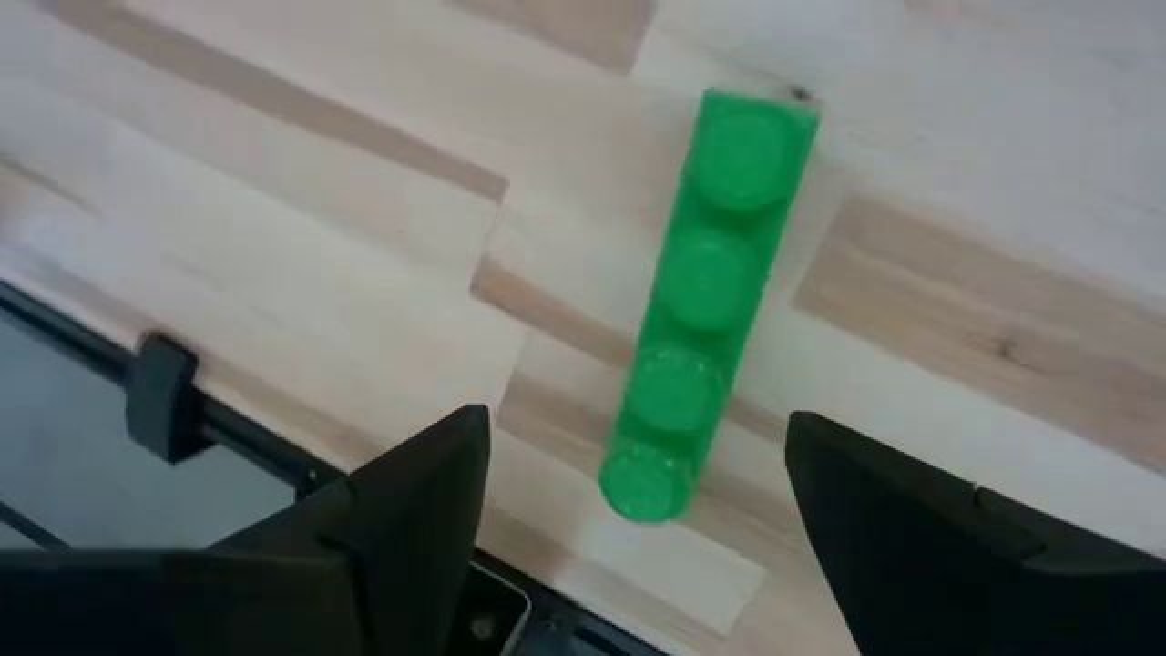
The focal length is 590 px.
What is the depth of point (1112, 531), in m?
0.172
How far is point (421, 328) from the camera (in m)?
0.221
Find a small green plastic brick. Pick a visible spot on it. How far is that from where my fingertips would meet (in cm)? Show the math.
Where the fingertips would meet: at (640, 431), depth: about 10.9 cm
Small green plastic brick: at (755, 133), depth: about 14.0 cm
Forward = object depth - fingertip depth = 14.0 - 10.9 = 3.1 cm
Right of the fingertips: about 3.0 cm
Down from the fingertips: about -6.5 cm
Distance = sqrt(forward^2 + right^2 + down^2) = sqrt(3.1^2 + 3.0^2 + (-6.5)^2) = 7.8 cm
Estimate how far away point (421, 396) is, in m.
0.229
